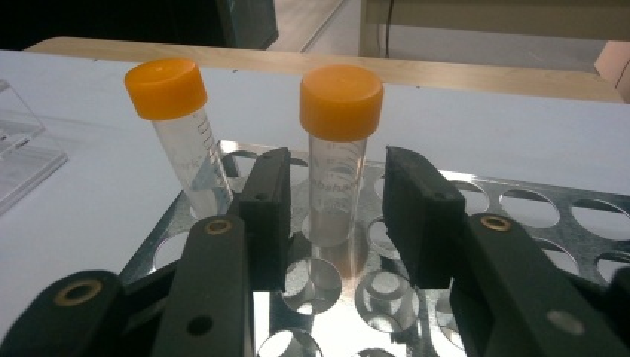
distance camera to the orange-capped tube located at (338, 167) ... 0.089 m
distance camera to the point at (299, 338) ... 0.089 m
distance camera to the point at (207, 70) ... 0.372 m
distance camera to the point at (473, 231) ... 0.070 m
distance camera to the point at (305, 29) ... 2.298 m
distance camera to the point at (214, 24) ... 1.388 m
